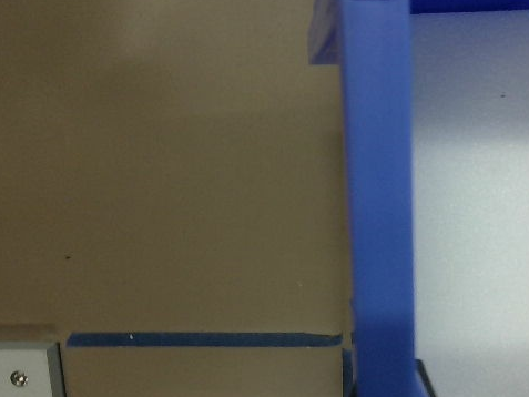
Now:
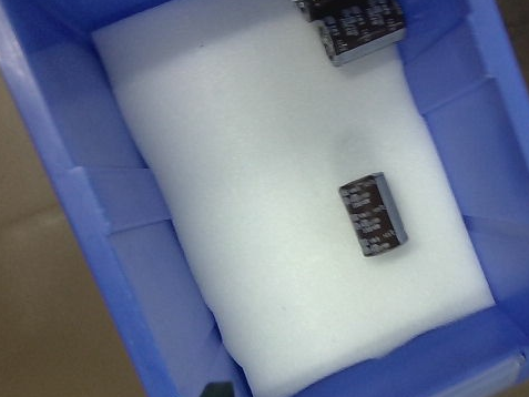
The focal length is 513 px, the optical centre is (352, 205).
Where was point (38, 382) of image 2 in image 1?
[115, 106]
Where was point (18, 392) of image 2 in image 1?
[92, 108]
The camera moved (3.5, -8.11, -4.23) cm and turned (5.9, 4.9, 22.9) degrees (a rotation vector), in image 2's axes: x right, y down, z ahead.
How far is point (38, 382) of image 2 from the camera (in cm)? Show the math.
Match in image 1: (115, 106)
Lens distortion: small
With the camera's turn undone = (115, 106) rotated by (-5.9, -4.9, -22.9) degrees = (51, 268)
Parallax in y = 268 - 382 = -114 px
Pixels from centre = 268 - 205 = 63 px
Depth = (focal length * move down - pixels from centre * move ahead) / parallax = (513 * (-8.11) - 63 * (-4.23)) / (-114) = (-4160.43 - (-266.49)) / (-114) = -3893.94 / (-114) = 34.2 cm
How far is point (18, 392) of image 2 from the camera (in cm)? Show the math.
Match in image 1: (92, 108)
Lens distortion: small
With the camera's turn undone = (92, 108) rotated by (-5.9, -4.9, -22.9) degrees = (28, 279)
Parallax in y = 279 - 392 = -113 px
Pixels from centre = 279 - 205 = 74 px
Depth = (focal length * move down - pixels from centre * move ahead) / parallax = (513 * (-8.11) - 74 * (-4.23)) / (-113) = (-4160.43 - (-313.02)) / (-113) = -3847.41 / (-113) = 34.0 cm
